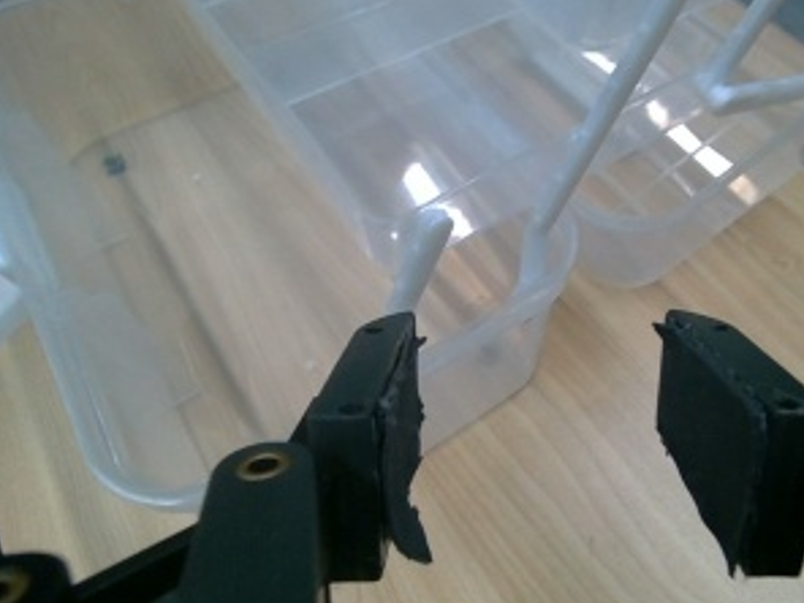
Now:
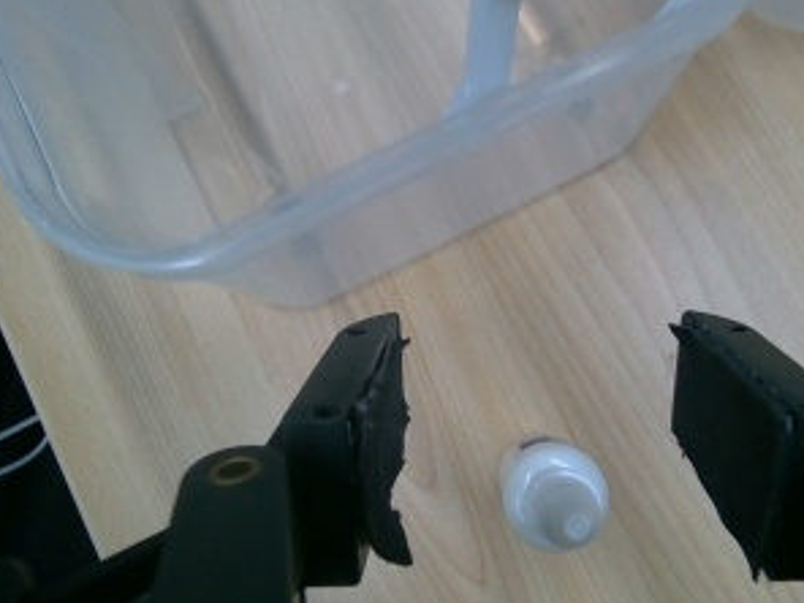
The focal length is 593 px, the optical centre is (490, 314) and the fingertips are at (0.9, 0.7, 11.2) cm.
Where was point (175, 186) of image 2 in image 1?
[181, 451]
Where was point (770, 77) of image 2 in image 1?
[625, 318]
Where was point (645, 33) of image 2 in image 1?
[519, 292]
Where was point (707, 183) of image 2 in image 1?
[594, 398]
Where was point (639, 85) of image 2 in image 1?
[526, 331]
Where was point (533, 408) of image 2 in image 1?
[481, 600]
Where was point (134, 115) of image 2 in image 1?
[150, 403]
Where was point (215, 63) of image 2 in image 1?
[215, 359]
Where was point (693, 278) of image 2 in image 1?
[597, 471]
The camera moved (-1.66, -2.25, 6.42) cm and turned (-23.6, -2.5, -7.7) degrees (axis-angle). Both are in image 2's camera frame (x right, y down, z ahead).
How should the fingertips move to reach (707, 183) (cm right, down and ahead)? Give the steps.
Match in image 1: (594, 398)
Lens distortion: small
With the camera's turn undone = (594, 398) rotated by (23.6, 2.5, 7.7) degrees = (628, 165)
Shift in x = 628 - 707 = -79 px
Pixels from centre = 628 - 490 = 138 px
Depth = (focal length * move right - pixels from centre * move ahead) / shift = (593 * (-1.66) - 138 * 6.42) / (-79) = (-984.38 - 885.96) / (-79) = -1870.34 / (-79) = 23.7 cm
Right of the camera = (x - centre x) * depth / focal length = (707 - 490) * 23.7 / 593 = 8.7 cm
Down from the camera = (y - centre y) * depth / focal length = (183 - 314) * 23.7 / 593 = -5.2 cm
From the fingertips = (right, down, depth) - fingertips = (8.7, -5.2, 23.7) - (0.9, 0.7, 11.2) = (7.8, -5.9, 12.5) cm
Between the fingers? no
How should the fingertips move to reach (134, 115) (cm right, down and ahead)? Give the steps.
Match in image 1: (150, 403)
Lens distortion: small
With the camera's turn undone = (150, 403) rotated by (23.6, 2.5, 7.7) degrees = (179, 109)
Shift in x = 179 - 134 = 45 px
Pixels from centre = 179 - 490 = -311 px
Depth = (focal length * move right - pixels from centre * move ahead) / shift = (593 * (-1.66) - (-311) * 6.42) / 45 = (-984.38 - (-1996.62)) / 45 = 1012.24 / 45 = 22.5 cm
Right of the camera ≈ -13.7 cm
Down from the camera ≈ -7.6 cm
From the fingertips = (right, down, depth) - fingertips = (-13.7, -7.6, 22.5) - (0.9, 0.7, 11.2) = (-14.6, -8.3, 11.3) cm
Between the fingers? no
